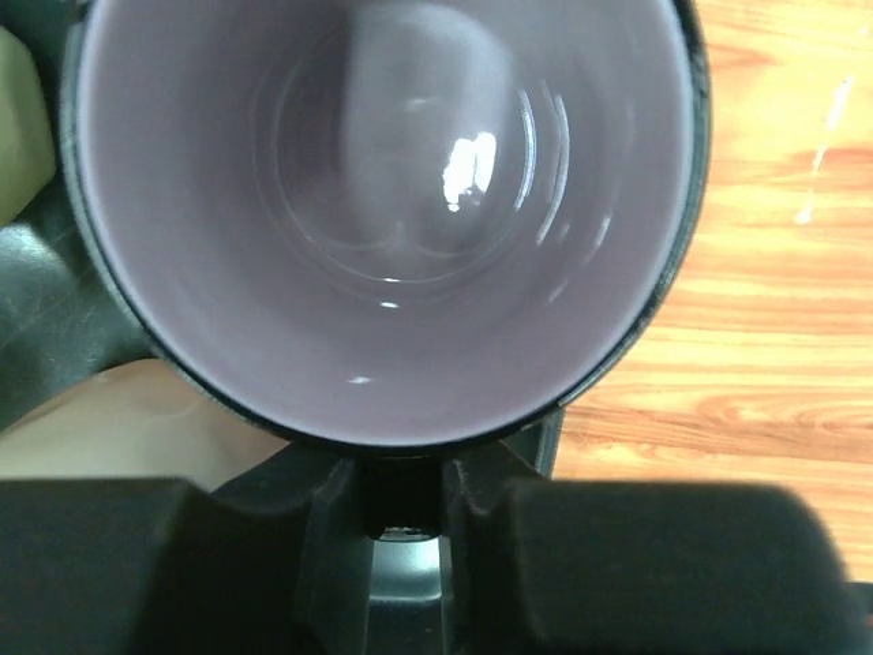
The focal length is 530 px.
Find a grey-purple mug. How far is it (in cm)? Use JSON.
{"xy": [392, 221], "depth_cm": 13.6}
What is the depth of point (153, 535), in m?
0.035
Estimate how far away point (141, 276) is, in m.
0.078
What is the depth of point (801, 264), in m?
0.171
